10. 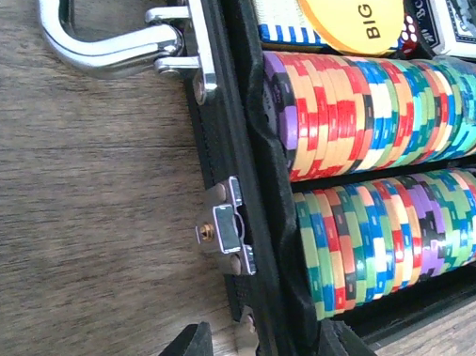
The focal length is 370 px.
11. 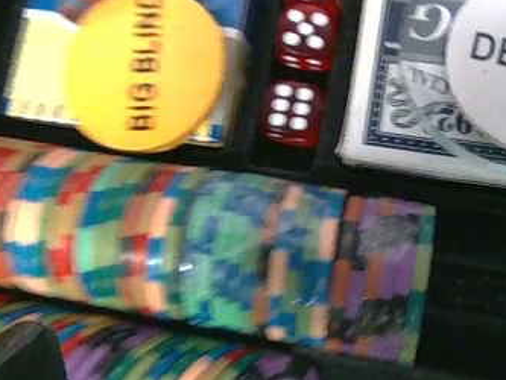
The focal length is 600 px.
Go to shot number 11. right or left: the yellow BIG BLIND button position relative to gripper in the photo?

left

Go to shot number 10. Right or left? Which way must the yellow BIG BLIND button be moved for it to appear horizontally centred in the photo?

left

